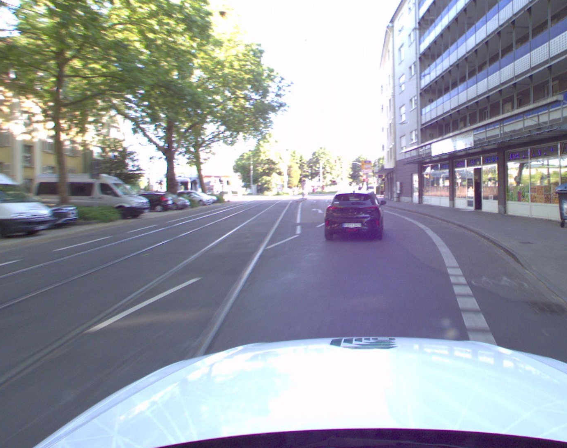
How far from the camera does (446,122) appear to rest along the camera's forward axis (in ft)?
92.3

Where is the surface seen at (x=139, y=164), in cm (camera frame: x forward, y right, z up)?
(4920, -1584, 696)

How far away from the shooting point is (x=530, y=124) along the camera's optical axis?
14.6 meters

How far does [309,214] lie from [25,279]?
56.9 ft

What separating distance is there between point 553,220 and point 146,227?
16.9 m

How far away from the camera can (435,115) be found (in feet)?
85.8

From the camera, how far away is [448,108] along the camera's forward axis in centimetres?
2383

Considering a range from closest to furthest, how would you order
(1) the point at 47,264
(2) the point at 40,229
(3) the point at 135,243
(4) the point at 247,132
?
1. (1) the point at 47,264
2. (3) the point at 135,243
3. (2) the point at 40,229
4. (4) the point at 247,132

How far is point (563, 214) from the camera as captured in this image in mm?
11411

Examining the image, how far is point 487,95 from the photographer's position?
59.0ft

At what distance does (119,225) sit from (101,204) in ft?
14.8

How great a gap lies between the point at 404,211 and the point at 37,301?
21.6 m

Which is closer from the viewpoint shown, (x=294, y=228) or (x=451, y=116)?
(x=294, y=228)

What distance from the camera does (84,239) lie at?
15.3 metres

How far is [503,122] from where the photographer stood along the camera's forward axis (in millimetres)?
16830

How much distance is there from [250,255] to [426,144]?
18.5 m

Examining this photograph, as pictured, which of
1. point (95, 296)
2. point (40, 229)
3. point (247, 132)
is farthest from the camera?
point (247, 132)

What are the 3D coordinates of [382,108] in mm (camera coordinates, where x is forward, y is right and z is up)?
(53743, 14282, 16214)

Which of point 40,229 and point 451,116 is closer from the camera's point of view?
point 40,229

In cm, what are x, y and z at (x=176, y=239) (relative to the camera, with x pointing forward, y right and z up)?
(1358, -319, -43)

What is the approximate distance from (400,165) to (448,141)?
15705mm

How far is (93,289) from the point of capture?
7.11m

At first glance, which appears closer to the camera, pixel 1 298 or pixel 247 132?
pixel 1 298
